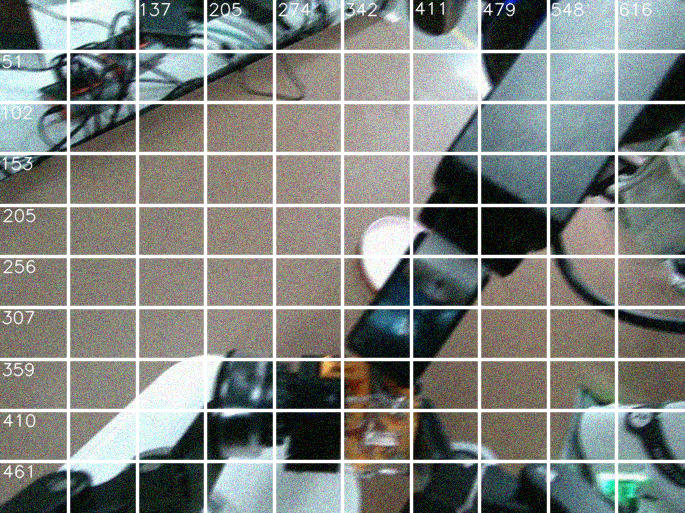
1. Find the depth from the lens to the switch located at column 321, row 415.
Depth: 12.8 centimeters.
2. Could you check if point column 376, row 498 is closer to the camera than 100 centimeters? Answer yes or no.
yes
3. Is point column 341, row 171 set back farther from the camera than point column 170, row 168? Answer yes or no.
yes
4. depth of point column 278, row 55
Looks like 92.0 centimeters.
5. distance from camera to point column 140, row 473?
Its depth is about 10.7 centimeters.
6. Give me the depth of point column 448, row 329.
About 13.1 centimeters.
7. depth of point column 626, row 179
Point column 626, row 179 sits about 174.0 centimeters away.
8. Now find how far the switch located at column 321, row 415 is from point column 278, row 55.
Just about 95.2 centimeters.
